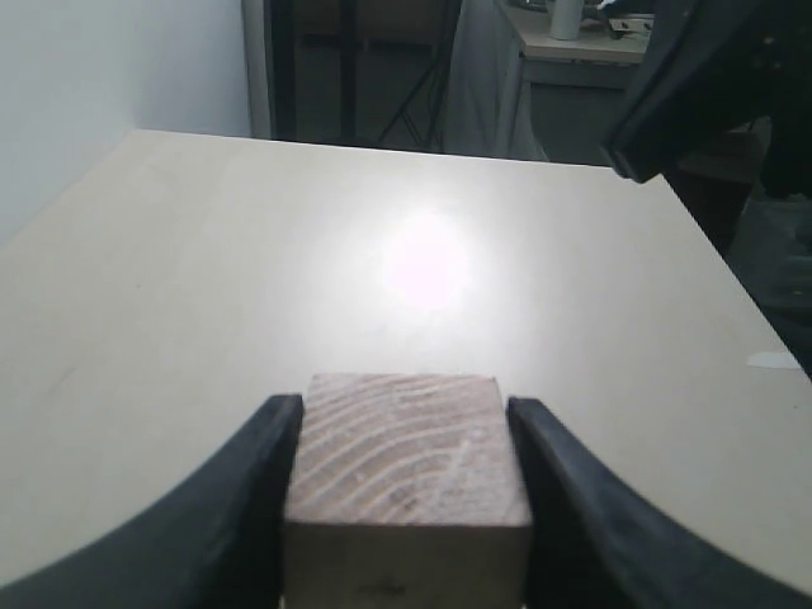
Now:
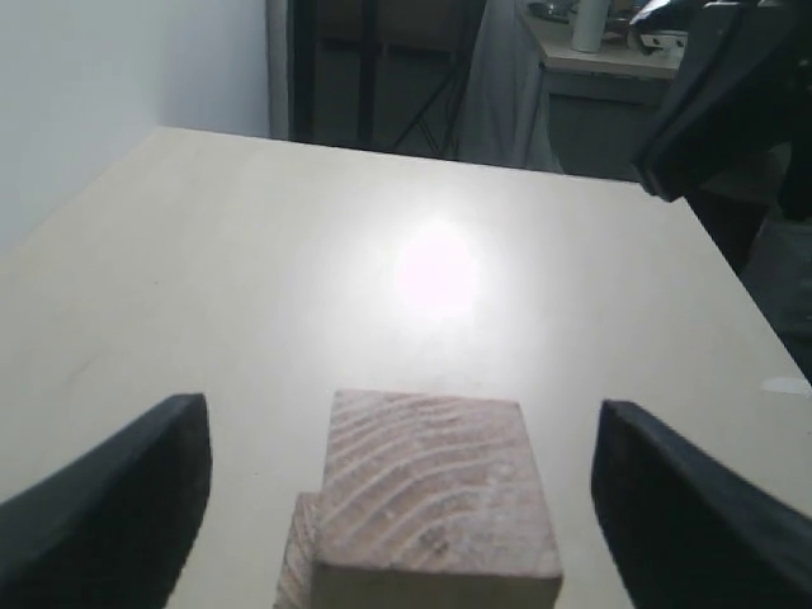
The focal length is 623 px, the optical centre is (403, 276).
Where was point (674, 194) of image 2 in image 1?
[646, 176]
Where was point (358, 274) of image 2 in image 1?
[345, 269]
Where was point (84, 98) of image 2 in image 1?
[62, 104]
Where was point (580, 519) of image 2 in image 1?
hidden
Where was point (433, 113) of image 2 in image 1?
[416, 106]
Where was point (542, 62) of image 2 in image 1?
[522, 51]
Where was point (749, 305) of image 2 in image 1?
[732, 283]
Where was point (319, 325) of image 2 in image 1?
[307, 321]
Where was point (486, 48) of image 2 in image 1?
[466, 39]
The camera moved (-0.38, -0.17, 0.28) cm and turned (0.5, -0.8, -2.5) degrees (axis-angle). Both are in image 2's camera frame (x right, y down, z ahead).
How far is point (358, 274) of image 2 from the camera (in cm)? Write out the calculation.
Match in image 1: (345, 269)
Lens distortion: small
Without the rotation = (345, 269) rotated by (-0.5, 0.8, 2.5) degrees = (354, 272)
Disparity in x = 354 - 358 = -4 px, too small to triangulate
Depth ≈ 58.9 cm
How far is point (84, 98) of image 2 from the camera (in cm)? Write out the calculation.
Match in image 1: (62, 104)
Lens distortion: small
Without the rotation = (62, 104) rotated by (-0.5, 0.8, 2.5) degrees = (82, 97)
Disparity in x = 82 - 84 = -2 px, too small to triangulate
Depth ≈ 66.7 cm
